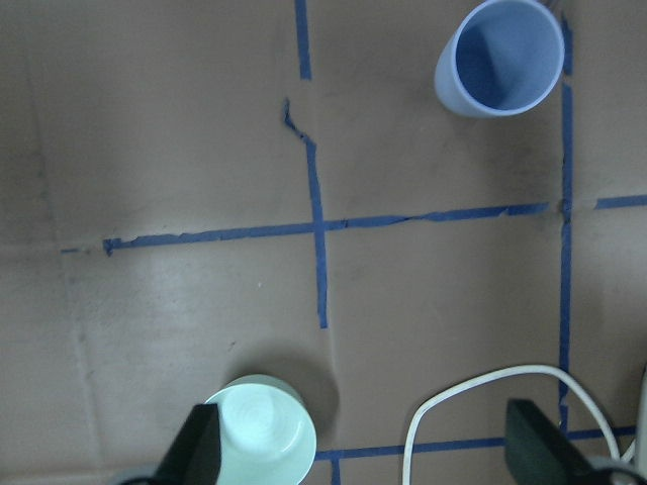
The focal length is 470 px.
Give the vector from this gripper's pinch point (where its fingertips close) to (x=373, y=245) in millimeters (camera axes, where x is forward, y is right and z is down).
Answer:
(286, 31, -55)

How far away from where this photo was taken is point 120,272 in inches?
17.67

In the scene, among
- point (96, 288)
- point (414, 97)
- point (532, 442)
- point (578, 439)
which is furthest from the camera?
point (578, 439)

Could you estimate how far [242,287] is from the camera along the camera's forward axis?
0.452 metres

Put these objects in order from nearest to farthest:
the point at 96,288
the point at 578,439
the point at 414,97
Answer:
the point at 414,97
the point at 96,288
the point at 578,439

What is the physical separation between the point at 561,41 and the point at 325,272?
0.269 meters

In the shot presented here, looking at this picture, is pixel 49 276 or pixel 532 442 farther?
pixel 49 276

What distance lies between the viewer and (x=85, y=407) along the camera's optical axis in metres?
0.473

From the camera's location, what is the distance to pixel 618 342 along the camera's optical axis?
46.3 cm

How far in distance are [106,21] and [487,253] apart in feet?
1.331

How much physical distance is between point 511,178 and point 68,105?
41.2 cm

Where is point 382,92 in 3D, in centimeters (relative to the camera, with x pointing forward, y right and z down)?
(42.3, 4.8, -13.3)

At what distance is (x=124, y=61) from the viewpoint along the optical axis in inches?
16.37

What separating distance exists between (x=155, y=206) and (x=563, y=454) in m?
0.402

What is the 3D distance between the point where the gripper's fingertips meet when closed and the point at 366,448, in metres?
0.359

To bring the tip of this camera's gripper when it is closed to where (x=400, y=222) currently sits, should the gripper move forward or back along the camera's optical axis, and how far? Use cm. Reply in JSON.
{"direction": "forward", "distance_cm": 28.3}

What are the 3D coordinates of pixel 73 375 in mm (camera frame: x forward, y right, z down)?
(466, -257, 136)

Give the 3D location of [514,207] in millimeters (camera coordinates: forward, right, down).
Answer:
(441, 174, -30)

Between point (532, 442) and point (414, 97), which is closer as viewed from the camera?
point (532, 442)

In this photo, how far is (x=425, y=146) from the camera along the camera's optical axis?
1.414 ft

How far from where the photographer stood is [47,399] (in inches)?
18.54

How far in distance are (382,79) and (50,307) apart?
385 millimetres

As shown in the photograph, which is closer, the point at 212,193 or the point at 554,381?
the point at 212,193

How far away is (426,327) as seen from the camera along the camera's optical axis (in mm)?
460

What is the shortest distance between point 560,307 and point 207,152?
14.57 inches

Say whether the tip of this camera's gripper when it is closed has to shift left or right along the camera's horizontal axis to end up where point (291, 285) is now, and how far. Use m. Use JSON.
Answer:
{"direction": "left", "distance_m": 0.048}

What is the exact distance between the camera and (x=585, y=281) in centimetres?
45.3
